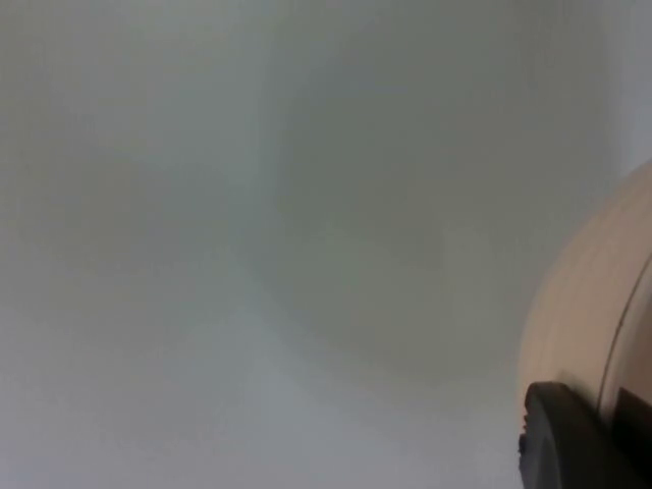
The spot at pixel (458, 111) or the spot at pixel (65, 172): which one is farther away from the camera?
The spot at pixel (458, 111)

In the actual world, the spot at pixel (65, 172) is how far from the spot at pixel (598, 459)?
16.1 cm

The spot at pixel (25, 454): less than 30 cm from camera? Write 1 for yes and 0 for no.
1

